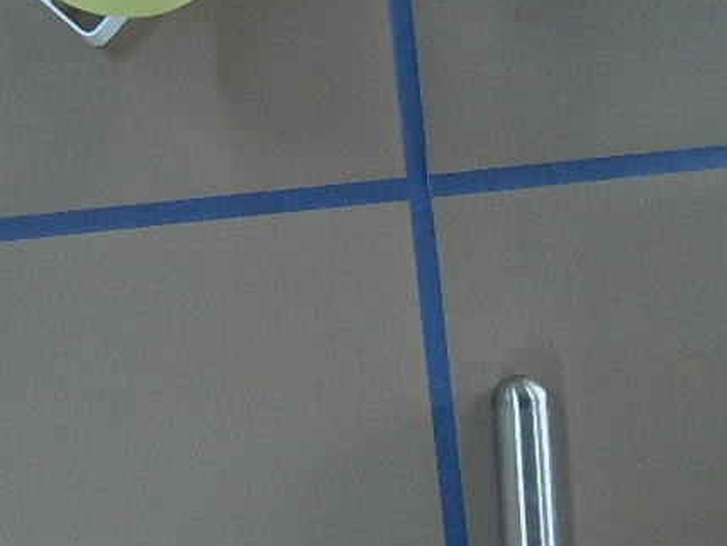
The Euclidean distance from the surface at 309,463 to the surface at 487,183 measures 0.141 metres.
The vector from the surface at 521,90 to the surface at 356,378 has a length of 0.142 metres.
The surface at 283,112 lies at a distance from the surface at 249,421 of about 0.130 metres.
Seen from the camera, the surface at 260,278 lies at a depth of 0.331 metres.
The surface at 521,90 lies at roughly 0.340 metres from the camera.
